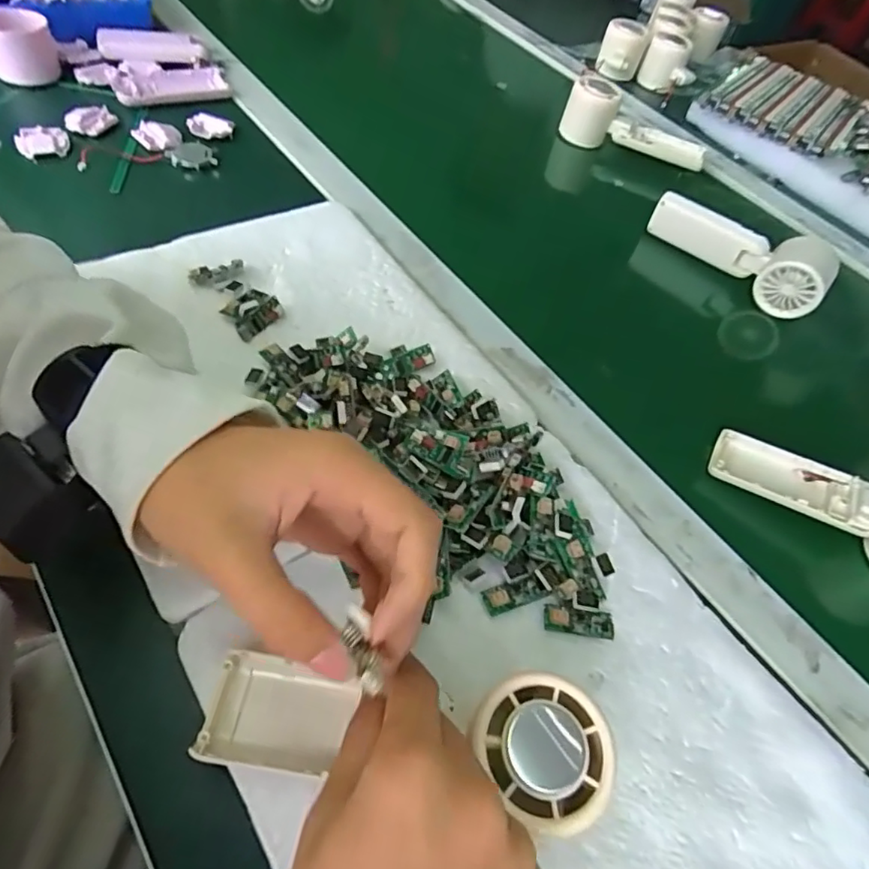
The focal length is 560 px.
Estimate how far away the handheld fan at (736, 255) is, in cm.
53.0
